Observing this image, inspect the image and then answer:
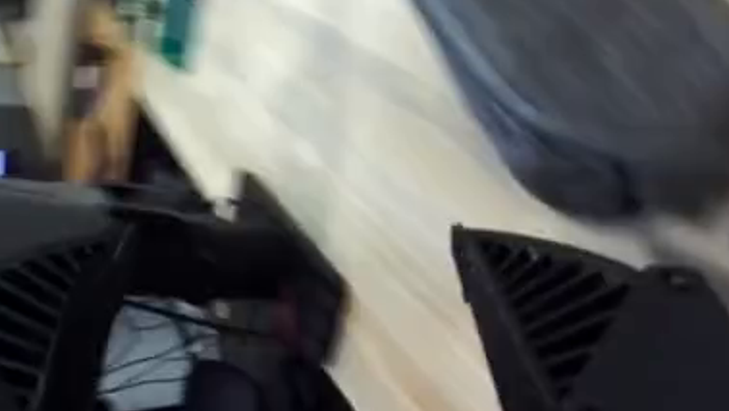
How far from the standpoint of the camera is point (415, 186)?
1.380 feet

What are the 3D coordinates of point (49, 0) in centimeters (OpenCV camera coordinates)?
(-126.1, -82.0, 267.6)

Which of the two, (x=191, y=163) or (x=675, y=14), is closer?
(x=675, y=14)

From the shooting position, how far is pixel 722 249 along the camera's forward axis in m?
0.269

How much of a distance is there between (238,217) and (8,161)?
160.1 centimetres

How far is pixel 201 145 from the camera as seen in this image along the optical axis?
0.735 m

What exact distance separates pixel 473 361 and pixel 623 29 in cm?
20.2

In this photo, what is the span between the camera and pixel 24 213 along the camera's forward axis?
1.396 ft

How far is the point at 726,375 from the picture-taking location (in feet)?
0.406

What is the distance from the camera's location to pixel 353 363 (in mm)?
477

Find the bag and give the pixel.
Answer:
[567,53]

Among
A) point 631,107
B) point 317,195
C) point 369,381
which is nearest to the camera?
point 631,107

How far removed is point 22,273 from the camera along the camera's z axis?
150 millimetres

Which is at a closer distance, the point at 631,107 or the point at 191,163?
the point at 631,107

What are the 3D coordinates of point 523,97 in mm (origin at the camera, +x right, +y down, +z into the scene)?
(51, -35, 233)

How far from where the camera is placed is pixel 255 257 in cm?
51.6

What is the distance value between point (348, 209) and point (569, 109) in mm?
271

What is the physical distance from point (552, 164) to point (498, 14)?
0.185 feet
